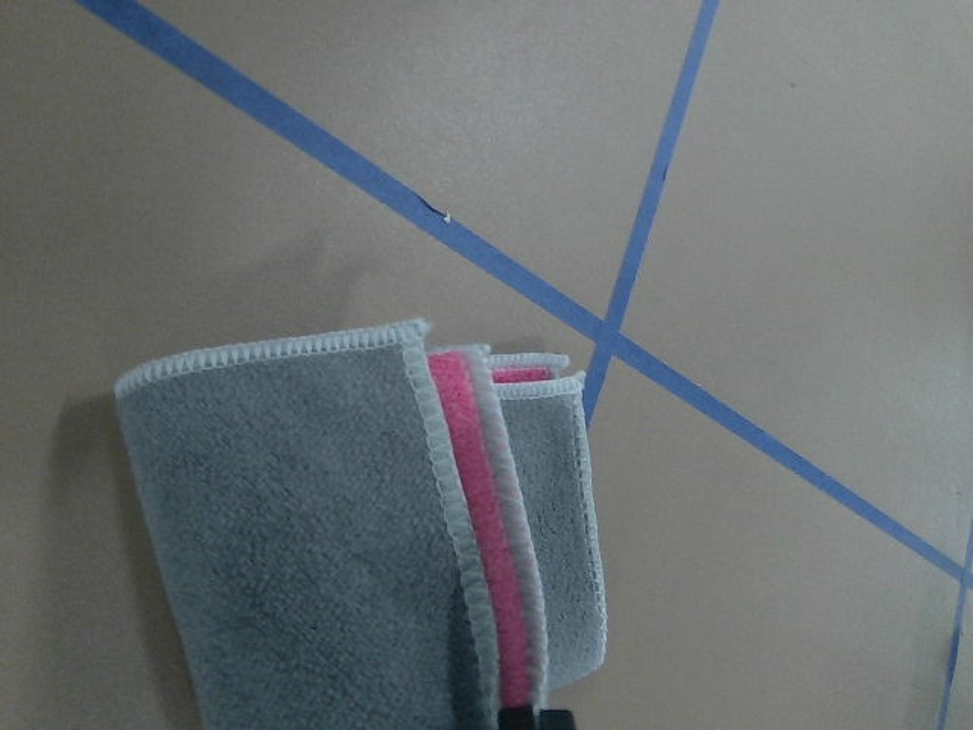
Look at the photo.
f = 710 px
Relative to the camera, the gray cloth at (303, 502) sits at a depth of 7.7 in.
